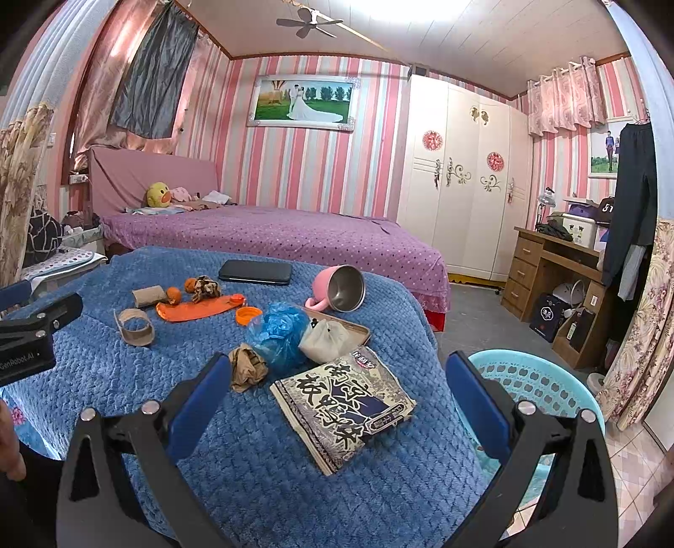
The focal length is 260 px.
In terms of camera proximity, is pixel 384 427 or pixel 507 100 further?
pixel 507 100

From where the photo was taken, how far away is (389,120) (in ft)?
8.787

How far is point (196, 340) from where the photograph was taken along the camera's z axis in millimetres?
292

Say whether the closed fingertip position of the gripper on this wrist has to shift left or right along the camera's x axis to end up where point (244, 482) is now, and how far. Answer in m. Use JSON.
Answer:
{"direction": "left", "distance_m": 0.071}

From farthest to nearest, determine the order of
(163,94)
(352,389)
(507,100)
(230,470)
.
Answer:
1. (507,100)
2. (163,94)
3. (352,389)
4. (230,470)

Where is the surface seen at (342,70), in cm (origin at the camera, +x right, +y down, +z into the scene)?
(6.0, -256.5, 248.2)

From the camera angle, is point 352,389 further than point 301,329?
No

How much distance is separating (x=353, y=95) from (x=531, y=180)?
234.7 centimetres

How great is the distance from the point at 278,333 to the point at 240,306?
7.57 inches

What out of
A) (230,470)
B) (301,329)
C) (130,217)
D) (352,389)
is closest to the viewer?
(230,470)

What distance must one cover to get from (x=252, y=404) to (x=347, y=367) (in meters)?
0.099

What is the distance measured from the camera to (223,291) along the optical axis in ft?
1.479

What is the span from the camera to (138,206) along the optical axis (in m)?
1.581

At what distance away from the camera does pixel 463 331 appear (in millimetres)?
1519

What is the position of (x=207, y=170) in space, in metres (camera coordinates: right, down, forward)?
(-1.589, -1.296, 2.692)

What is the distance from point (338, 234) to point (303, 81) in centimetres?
259.0

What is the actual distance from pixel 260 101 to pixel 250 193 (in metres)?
1.231

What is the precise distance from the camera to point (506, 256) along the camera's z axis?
2.457m

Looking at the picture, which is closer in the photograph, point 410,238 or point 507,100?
point 410,238

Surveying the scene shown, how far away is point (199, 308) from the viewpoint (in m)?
0.375

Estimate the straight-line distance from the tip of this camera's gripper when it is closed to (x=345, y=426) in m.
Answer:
0.102

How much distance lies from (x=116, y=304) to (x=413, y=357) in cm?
48.3

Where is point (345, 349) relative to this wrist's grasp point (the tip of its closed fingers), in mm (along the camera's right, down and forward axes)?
(8, 46, 161)

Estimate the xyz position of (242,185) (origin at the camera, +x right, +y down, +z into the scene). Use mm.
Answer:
(-1199, -1146, 2972)

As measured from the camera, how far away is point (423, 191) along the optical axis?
2.344 meters

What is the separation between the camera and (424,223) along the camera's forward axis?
2436mm

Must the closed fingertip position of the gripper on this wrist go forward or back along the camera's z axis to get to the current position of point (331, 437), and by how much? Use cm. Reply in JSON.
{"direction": "forward", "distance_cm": 5.0}
